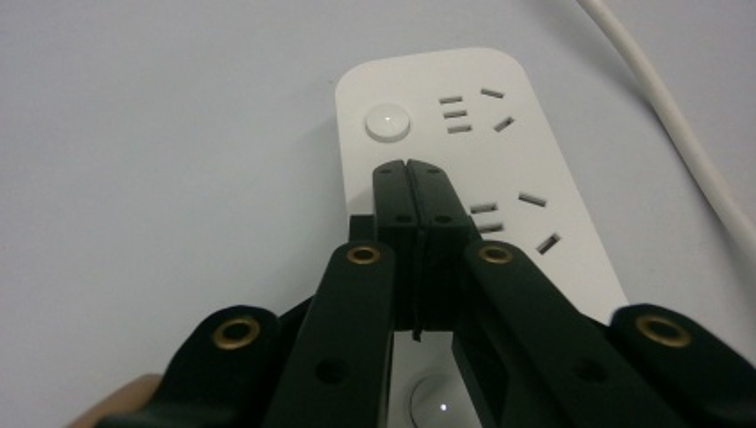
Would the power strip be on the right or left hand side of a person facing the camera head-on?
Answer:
Left.
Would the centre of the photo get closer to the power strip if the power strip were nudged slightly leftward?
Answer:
Yes.
